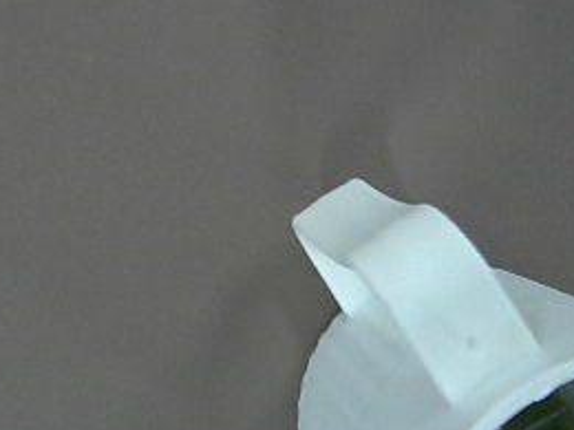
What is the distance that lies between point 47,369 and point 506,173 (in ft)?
0.40

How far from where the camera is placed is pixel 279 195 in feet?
0.82

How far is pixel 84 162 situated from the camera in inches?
9.48

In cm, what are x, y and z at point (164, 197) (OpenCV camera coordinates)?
(-2.9, -0.4, 24.5)

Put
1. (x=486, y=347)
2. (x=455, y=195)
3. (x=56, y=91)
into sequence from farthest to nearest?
(x=455, y=195) > (x=56, y=91) > (x=486, y=347)

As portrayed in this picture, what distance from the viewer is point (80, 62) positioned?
0.780 feet

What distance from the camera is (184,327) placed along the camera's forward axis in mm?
250

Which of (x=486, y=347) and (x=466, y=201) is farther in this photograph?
(x=466, y=201)

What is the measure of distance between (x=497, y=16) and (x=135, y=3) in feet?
0.29

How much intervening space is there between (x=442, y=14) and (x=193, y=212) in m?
0.08

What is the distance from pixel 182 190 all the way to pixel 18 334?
52 millimetres

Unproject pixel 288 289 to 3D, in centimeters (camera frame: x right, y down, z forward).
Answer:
(0.0, 1.8, 25.4)

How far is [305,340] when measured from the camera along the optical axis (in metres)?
0.26

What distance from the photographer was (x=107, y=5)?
23.7 cm

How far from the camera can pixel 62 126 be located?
23.9 cm

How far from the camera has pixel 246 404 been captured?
10.04 inches

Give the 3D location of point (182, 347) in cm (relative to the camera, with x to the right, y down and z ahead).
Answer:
(-2.6, 3.2, 25.0)

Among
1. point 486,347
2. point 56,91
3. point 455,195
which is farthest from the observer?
point 455,195

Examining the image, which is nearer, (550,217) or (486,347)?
(486,347)

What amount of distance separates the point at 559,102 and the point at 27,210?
0.13 meters

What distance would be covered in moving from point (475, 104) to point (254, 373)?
0.09 metres

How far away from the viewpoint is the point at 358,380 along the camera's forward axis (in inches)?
8.86
